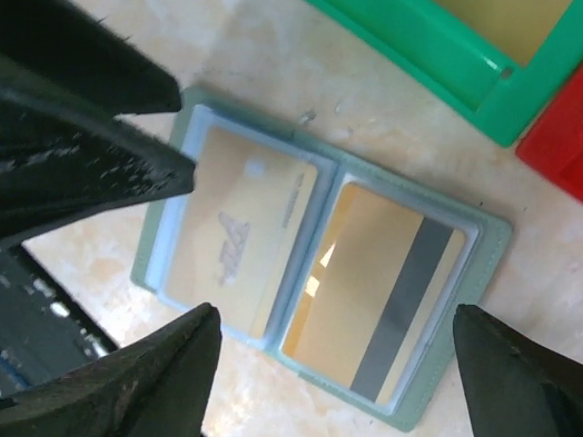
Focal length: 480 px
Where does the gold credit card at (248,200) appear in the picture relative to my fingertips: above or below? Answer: Above.
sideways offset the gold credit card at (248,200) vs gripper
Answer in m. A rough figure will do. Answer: 0.04 meters to the left.
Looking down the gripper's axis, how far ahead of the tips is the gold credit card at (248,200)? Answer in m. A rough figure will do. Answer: Around 0.07 meters.
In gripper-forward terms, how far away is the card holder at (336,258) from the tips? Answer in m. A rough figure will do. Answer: Around 0.05 meters.
